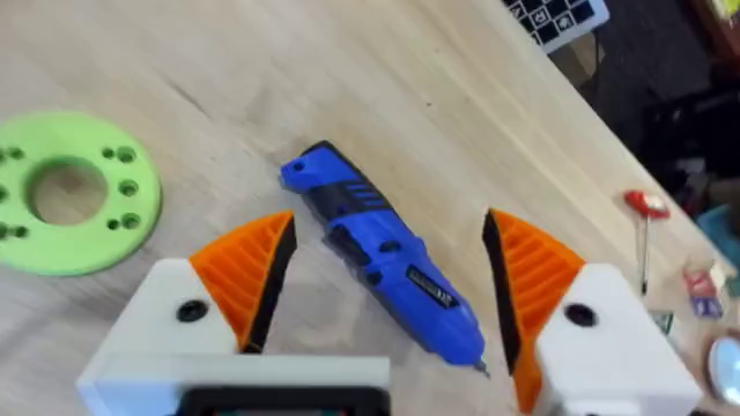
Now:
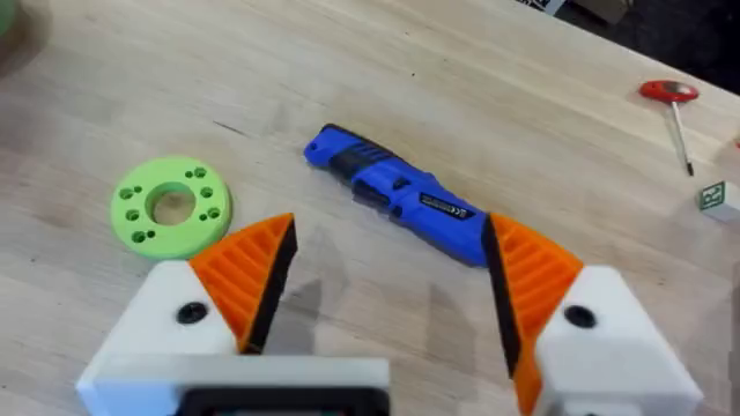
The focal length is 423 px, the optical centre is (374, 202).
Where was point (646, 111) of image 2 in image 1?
[624, 218]
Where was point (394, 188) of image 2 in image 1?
[380, 250]
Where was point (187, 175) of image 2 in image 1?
[105, 153]
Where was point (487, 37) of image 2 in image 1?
[511, 87]
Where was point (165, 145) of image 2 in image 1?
[83, 91]
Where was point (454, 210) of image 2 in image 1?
[440, 295]
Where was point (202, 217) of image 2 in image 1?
[112, 224]
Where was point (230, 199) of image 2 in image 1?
[160, 205]
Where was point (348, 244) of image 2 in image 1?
[300, 298]
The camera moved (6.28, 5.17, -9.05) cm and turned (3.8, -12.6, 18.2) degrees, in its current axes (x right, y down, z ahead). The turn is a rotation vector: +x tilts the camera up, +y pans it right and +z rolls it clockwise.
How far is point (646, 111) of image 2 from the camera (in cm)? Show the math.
Match in image 1: (624, 218)
Lens distortion: small
Without the rotation = (624, 218) rotated by (-3.8, 12.6, -18.2) degrees = (764, 142)
Shift in x = 764 - 646 = 118 px
Pixels from centre = 764 - 374 = 390 px
Depth = (focal length * move right - pixels from centre * move ahead) / shift = (423 * 6.28 - 390 * (-9.05)) / 118 = (2656.44 - (-3529.5)) / 118 = 6185.94 / 118 = 52.4 cm
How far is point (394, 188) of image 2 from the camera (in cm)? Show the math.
Match in image 1: (380, 250)
Lens distortion: small
Without the rotation = (380, 250) rotated by (-3.8, 12.6, -18.2) degrees = (494, 261)
Shift in x = 494 - 394 = 100 px
Pixels from centre = 494 - 374 = 120 px
Depth = (focal length * move right - pixels from centre * move ahead) / shift = (423 * 6.28 - 120 * (-9.05)) / 100 = (2656.44 - (-1086)) / 100 = 3742.44 / 100 = 37.4 cm
